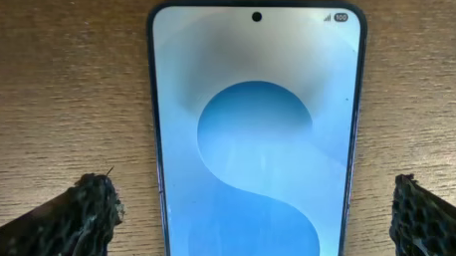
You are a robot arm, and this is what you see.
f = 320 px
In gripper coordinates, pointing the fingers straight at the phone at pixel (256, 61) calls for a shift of 0.1 cm left and 2.7 cm up.
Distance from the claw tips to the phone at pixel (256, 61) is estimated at 4.6 cm.
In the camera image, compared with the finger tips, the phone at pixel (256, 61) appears higher.
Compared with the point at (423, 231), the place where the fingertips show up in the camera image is higher.
